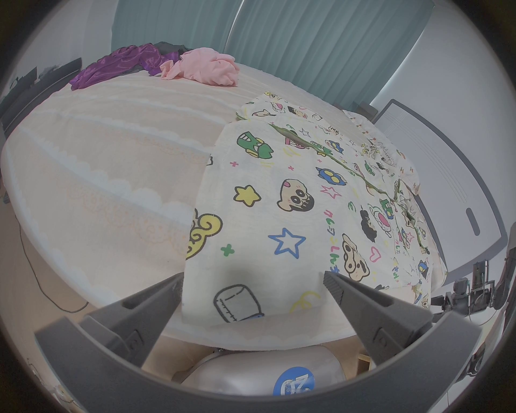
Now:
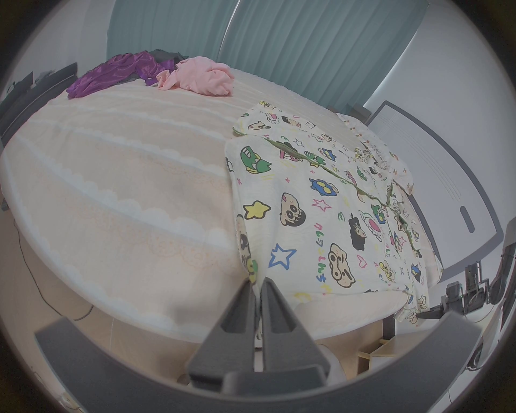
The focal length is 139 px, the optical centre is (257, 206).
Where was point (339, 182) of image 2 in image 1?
[347, 173]
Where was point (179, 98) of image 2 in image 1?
[182, 86]
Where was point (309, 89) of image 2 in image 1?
[314, 86]
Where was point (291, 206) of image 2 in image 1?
[297, 191]
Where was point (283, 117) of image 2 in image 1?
[289, 107]
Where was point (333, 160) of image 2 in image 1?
[340, 152]
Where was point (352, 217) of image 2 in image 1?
[362, 209]
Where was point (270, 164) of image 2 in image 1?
[272, 152]
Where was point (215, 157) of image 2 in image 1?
[216, 139]
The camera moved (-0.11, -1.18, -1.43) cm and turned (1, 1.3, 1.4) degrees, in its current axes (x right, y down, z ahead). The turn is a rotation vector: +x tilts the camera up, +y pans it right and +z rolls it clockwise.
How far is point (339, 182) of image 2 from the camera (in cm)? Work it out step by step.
In image 1: (347, 173)
Lens distortion: too large to triangulate
Depth by eye: about 22.3 cm
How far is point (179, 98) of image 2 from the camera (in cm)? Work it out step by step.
In image 1: (182, 86)
Lens distortion: too large to triangulate
Depth by eye: about 23.8 cm
